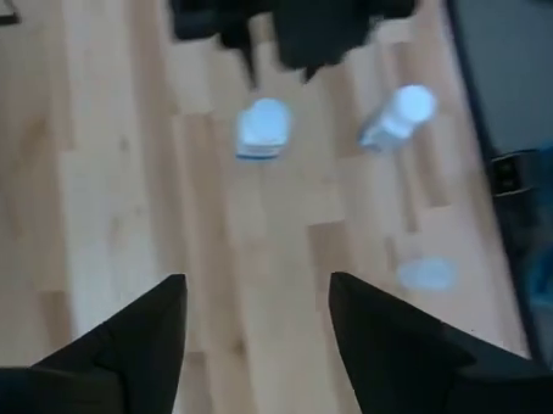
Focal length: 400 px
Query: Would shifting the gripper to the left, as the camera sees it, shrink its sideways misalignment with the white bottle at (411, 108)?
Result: No
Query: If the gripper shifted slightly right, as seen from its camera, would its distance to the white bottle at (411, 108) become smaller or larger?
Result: Smaller
